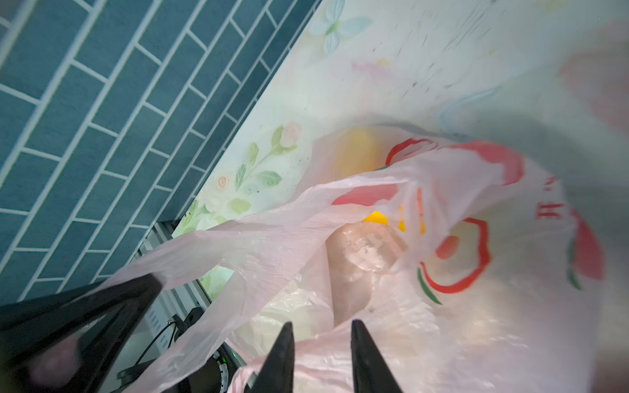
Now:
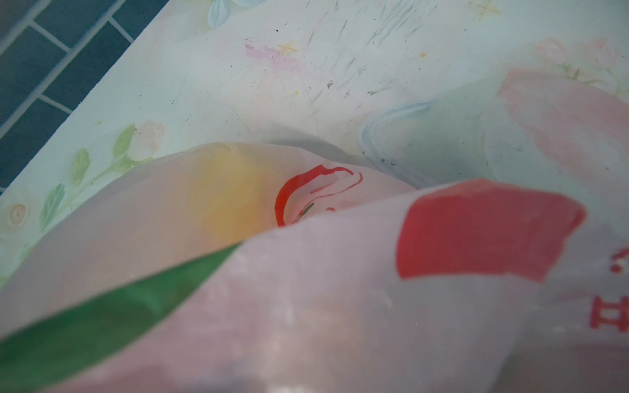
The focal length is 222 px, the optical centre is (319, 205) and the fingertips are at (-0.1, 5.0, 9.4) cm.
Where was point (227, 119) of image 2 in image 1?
[341, 115]
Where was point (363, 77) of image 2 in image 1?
[440, 75]
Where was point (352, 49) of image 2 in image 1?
[432, 56]
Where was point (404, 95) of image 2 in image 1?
[473, 85]
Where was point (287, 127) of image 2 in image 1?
[384, 116]
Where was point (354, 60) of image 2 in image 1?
[433, 63]
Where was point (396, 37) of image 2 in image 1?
[468, 41]
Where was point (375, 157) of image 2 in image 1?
[449, 132]
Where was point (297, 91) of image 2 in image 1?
[390, 91]
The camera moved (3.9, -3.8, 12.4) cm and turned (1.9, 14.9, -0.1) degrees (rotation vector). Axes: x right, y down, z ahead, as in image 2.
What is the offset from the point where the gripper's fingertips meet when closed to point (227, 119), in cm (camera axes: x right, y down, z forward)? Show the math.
In image 1: (341, 115)
Lens distortion: small
Corrected for the turn = (341, 115) rotated by (-1.9, -14.9, 0.1) degrees = (283, 123)
Parallax in x = 283 - 227 = 56 px
Pixels from centre = 283 - 319 = -36 px
Depth = (focal length * move right - pixels from centre * move ahead) / parallax = (222 * 3.9 - (-36) * 12.4) / 56 = (865.8 - (-446.4)) / 56 = 1312.2 / 56 = 23.4 cm
Right of the camera ~ -9.7 cm
Down from the camera ~ -8.5 cm
Offset = (right, down, depth) - fingertips = (-9.7, -8.5, 23.4) - (-0.1, 5.0, 9.4) = (-9.6, -13.5, 14.0) cm
Between the fingers? no
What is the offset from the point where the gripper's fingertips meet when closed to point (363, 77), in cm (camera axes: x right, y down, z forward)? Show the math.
In image 1: (440, 75)
Lens distortion: small, but non-square pixels can throw off triangulation
Depth ~ 21.8 cm
Right of the camera ~ 4.3 cm
Down from the camera ~ -11.8 cm
Offset = (right, down, depth) - fingertips = (4.3, -11.8, 21.8) - (-0.1, 5.0, 9.4) = (4.4, -16.8, 12.4) cm
Between the fingers? no
